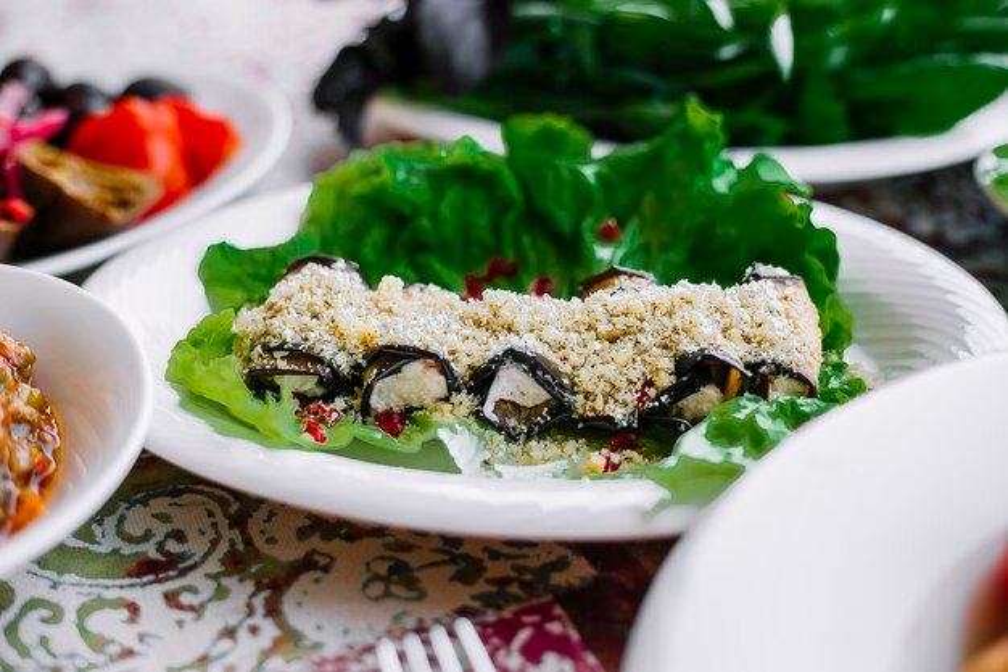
**Can you estimate how wide the sliced grilled eggplant at 522,394 actually is in millimetres? Return JSON.**
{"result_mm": 27}

**Please identify which of the sliced grilled eggplant at 522,394 and the green leafy garnish at 548,242 is nearest the camera. Return JSON.**
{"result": "sliced grilled eggplant"}

**Now find how far the white ceramic dish at 214,192 is from the red tomato slice at 137,144. [millimetres] Return JSON.**
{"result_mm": 41}

